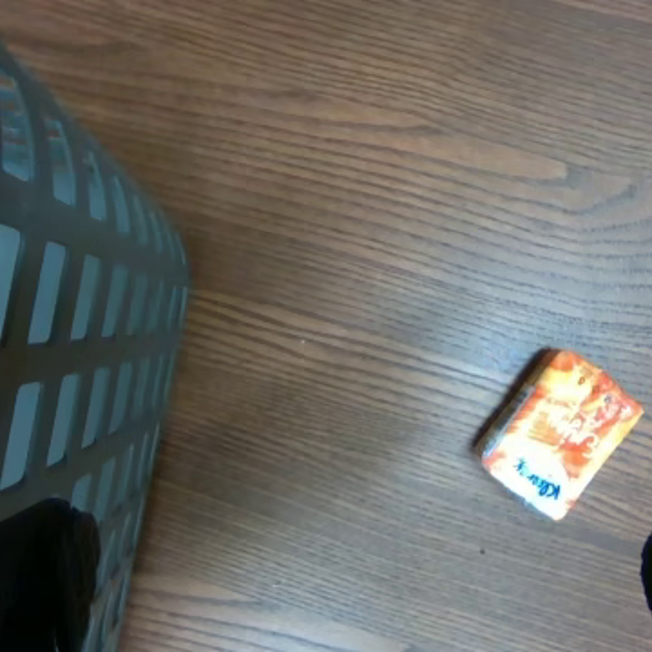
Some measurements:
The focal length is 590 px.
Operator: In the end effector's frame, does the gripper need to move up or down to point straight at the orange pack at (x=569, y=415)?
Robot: You'd move down.
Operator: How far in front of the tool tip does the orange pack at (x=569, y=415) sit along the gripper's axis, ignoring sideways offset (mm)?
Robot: 182 mm in the pointing direction.
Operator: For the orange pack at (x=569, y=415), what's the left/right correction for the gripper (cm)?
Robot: Approximately 10.6 cm right.
